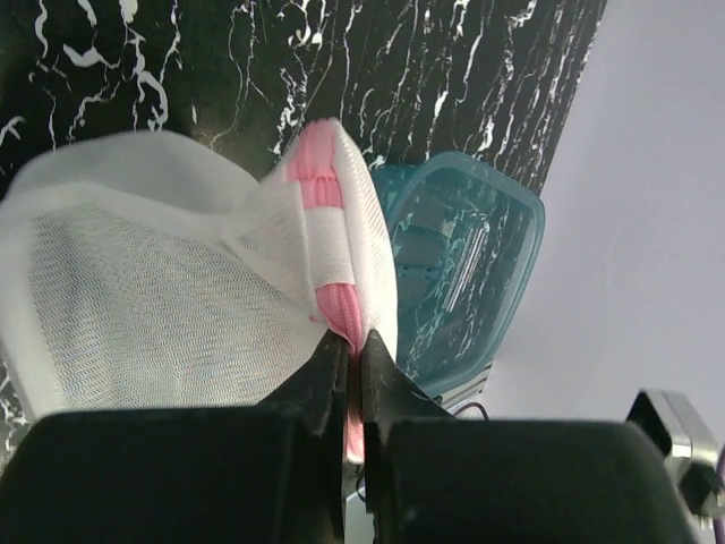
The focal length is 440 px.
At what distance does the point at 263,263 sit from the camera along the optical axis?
182 mm

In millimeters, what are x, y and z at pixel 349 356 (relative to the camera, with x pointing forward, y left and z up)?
(111, 4, -20)

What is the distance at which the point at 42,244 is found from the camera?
193mm

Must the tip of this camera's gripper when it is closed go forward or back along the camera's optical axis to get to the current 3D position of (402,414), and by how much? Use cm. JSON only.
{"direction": "back", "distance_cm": 7.2}

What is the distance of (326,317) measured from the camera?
0.14m

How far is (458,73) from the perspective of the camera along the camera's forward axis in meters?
0.45

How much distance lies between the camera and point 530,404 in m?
0.86

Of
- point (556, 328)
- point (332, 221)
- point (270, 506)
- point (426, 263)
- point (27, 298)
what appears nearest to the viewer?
point (270, 506)

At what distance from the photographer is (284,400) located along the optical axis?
8.4cm

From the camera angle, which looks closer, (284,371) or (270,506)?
(270,506)

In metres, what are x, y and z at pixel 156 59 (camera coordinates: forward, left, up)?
(0.236, 0.112, 0.117)

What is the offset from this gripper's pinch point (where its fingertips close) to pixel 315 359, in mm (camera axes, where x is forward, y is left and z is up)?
(-42, 10, -1)

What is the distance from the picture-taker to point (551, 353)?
0.82 m

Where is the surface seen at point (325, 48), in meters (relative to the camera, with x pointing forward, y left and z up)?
(0.316, 0.028, 0.164)

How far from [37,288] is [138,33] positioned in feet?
0.45

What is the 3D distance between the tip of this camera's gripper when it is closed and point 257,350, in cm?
6.6

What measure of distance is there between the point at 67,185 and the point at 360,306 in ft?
0.51

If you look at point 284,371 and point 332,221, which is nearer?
point 332,221

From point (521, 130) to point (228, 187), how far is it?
1.569ft

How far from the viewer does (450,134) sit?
0.48 meters

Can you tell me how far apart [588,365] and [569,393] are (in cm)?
6.7

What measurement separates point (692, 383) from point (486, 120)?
0.53m

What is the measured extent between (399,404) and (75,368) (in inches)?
6.99

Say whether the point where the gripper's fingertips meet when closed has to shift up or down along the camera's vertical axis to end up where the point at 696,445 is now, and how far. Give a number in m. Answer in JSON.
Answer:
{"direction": "down", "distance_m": 0.064}

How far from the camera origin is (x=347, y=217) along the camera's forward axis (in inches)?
5.67

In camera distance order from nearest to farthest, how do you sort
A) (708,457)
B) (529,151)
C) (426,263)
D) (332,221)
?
1. (332,221)
2. (708,457)
3. (426,263)
4. (529,151)

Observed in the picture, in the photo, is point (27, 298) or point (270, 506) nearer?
point (270, 506)
